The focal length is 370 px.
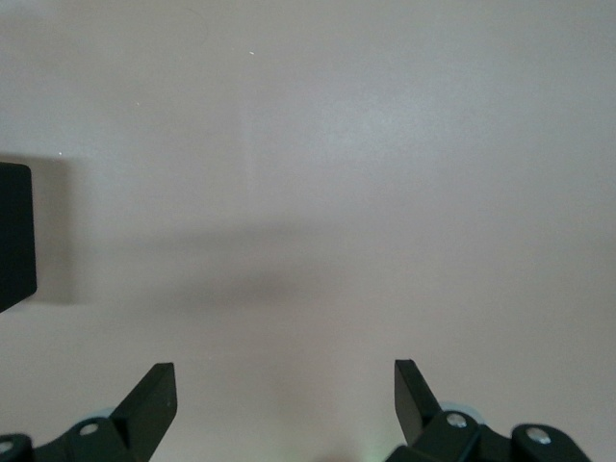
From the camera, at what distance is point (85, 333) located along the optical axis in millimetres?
665

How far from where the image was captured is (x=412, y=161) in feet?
1.965

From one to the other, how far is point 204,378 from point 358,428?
0.297 meters

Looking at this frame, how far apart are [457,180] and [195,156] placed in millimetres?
427

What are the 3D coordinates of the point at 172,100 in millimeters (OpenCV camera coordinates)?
(-220, -211, 591)

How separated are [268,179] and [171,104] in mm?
194

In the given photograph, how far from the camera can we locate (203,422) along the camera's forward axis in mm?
689

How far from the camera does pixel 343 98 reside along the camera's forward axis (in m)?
0.585

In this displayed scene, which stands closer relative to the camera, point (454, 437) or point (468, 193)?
point (454, 437)

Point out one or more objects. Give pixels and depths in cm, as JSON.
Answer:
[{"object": "box", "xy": [14, 237], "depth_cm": 57.7}]

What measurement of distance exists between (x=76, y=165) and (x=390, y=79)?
0.529m

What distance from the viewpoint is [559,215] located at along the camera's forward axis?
23.88 inches

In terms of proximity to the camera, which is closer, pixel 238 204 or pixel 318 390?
pixel 238 204

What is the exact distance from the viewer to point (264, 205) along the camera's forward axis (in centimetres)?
61.7

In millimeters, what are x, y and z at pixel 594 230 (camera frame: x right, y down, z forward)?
(469, -3, 609)

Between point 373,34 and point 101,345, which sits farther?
point 101,345

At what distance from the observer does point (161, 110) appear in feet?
1.949

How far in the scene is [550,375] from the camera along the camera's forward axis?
655 mm
